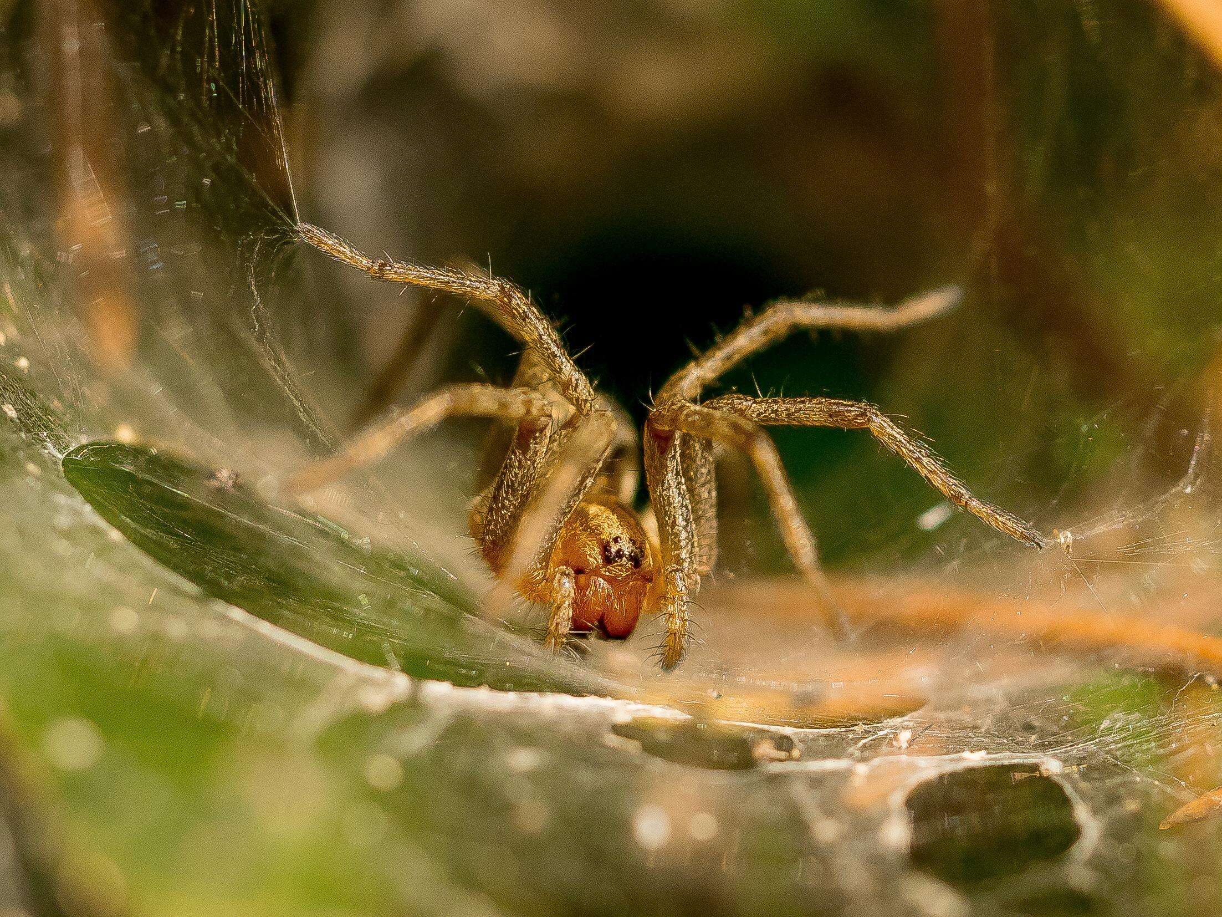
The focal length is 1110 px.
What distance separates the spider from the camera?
0.038 metres
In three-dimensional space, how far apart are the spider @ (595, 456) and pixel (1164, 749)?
0.020 metres
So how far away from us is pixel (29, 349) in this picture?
0.034 metres
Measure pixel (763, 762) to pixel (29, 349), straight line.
0.026 metres
